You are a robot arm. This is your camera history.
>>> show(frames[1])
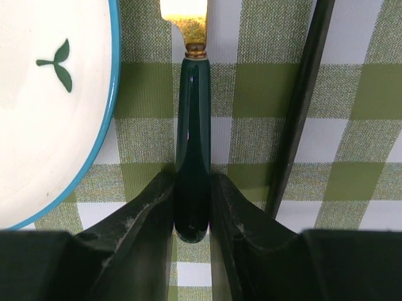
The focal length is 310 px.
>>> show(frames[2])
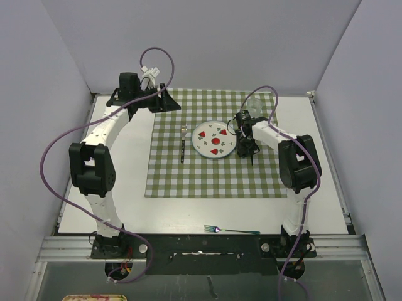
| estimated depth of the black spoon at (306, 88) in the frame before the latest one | 11.9 cm |
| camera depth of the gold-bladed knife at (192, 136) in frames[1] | 11.7 cm |
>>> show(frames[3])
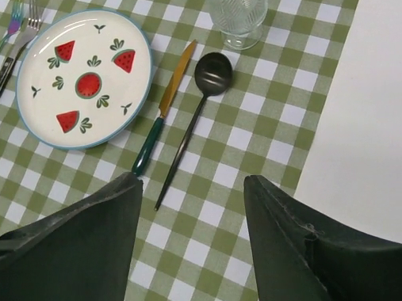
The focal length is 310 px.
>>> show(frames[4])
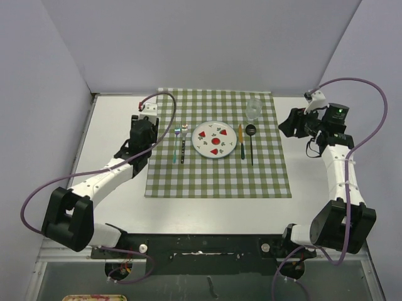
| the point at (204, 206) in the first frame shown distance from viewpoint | 13.2 cm |
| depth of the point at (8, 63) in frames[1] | 10.9 cm |
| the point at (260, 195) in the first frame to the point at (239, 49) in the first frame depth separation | 4.0 cm |
